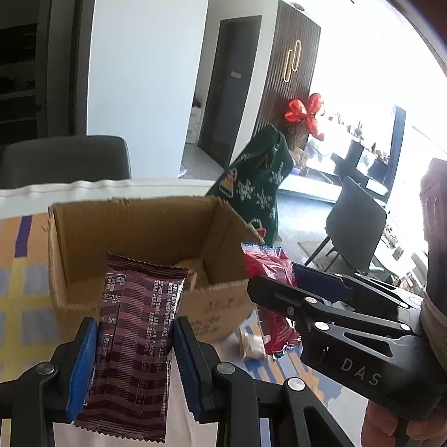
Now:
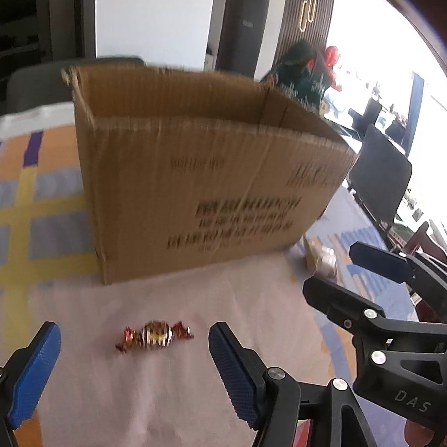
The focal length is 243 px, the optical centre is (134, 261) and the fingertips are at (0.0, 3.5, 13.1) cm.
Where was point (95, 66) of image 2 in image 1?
[68, 204]
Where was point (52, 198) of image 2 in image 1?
[38, 294]
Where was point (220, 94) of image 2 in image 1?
[172, 215]
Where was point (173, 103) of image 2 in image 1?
[131, 227]
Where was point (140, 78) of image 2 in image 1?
[103, 212]
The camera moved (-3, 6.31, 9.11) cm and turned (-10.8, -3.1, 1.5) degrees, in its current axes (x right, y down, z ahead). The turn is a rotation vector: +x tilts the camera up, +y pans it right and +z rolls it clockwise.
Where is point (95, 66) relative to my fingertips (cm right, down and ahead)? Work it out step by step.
In image 1: (68, 204)
Lens distortion: too large to triangulate
Estimated depth ~ 16.7 cm
Right of the camera ~ -3.6 cm
Down from the camera ~ -18.0 cm
From the fingertips = (right, down, depth) - fingertips = (-3.6, -18.0, 16.7) - (0.0, 3.5, 13.1) = (-3.6, -21.5, 3.6) cm
If I closed now, would that point be between the fingertips? no
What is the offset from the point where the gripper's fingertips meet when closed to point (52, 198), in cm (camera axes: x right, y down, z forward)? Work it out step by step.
In image 1: (38, 294)
Lens distortion: too large to triangulate
Estimated depth ~ 28.3 cm
Right of the camera ~ -10.2 cm
Down from the camera ~ -7.9 cm
From the fingertips = (right, down, depth) - fingertips = (-10.2, -7.9, 28.3) - (0.0, 3.5, 13.1) = (-10.2, -11.4, 15.2) cm
If I closed now, would that point be between the fingertips? no
